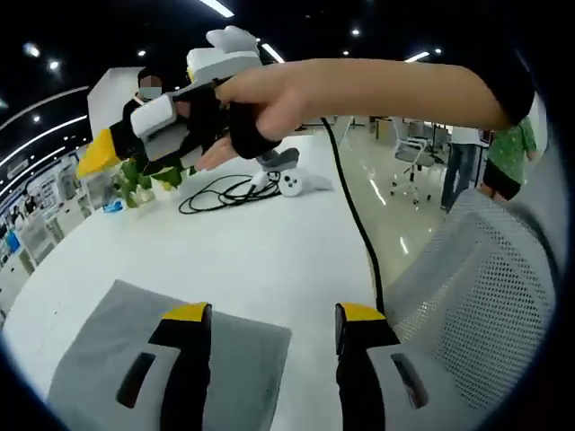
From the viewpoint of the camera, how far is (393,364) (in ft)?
0.15

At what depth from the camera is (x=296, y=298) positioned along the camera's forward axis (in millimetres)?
226

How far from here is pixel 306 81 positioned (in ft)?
0.35

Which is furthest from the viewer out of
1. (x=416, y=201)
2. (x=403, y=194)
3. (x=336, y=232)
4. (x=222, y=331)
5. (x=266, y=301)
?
(x=403, y=194)

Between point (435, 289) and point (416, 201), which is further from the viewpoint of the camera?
point (416, 201)

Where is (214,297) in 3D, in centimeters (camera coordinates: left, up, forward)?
(9.2, -10.9, 23.5)

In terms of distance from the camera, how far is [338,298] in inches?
8.55

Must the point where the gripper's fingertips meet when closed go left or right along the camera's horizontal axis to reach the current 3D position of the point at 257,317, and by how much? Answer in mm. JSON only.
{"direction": "left", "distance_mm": 26}

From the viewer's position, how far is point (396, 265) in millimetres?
1264

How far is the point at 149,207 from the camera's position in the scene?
1.793ft

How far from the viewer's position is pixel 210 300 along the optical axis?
23.1cm

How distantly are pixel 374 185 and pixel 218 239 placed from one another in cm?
262.6

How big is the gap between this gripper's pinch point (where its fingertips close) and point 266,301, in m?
0.12

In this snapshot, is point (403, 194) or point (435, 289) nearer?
point (435, 289)

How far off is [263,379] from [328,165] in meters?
0.68

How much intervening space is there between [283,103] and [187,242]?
12.99 inches

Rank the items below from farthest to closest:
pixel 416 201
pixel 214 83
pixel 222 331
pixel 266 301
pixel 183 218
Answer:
1. pixel 416 201
2. pixel 183 218
3. pixel 266 301
4. pixel 222 331
5. pixel 214 83

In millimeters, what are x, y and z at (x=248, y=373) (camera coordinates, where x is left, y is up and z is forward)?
(33, -156, 143)

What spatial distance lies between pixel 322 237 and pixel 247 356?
0.744ft

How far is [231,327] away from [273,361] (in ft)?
0.22

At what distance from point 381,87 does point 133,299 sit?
409 mm

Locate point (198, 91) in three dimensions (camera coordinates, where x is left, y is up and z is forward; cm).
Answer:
(6.0, 9.1, 10.5)

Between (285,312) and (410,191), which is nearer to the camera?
(285,312)

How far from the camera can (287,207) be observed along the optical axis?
43.2cm

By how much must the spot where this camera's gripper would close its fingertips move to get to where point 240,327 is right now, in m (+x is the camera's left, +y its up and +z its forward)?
(0.045, -0.078, 0.070)

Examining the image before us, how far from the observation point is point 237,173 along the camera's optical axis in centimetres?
70.5

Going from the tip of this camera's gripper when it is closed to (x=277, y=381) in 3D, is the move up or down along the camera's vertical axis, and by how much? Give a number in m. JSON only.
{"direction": "down", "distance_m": 0.108}
